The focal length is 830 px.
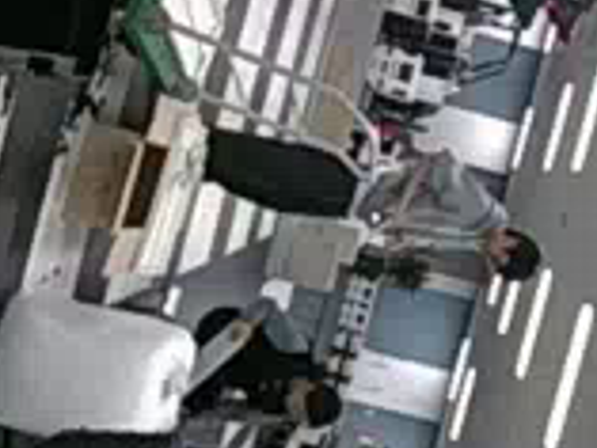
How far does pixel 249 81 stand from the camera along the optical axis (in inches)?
189.45

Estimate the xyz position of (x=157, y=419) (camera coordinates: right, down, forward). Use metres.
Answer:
(-0.397, 0.588, 2.662)

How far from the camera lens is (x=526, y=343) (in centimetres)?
869.2

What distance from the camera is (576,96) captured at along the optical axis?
379.13 inches

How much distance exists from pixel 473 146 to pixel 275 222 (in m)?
6.35

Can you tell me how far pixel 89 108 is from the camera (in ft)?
9.41

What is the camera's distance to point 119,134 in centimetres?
287.5

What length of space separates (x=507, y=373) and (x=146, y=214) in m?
7.09

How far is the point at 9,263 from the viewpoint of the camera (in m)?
2.66

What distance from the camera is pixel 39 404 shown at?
101.45 inches

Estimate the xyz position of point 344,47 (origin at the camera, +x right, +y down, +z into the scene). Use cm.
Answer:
(41.6, -151.7, 711.2)

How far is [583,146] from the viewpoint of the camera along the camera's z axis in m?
8.59

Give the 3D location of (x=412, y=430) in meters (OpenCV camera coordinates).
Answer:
(1.883, 3.351, 13.381)

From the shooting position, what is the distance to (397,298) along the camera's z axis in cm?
1409.6
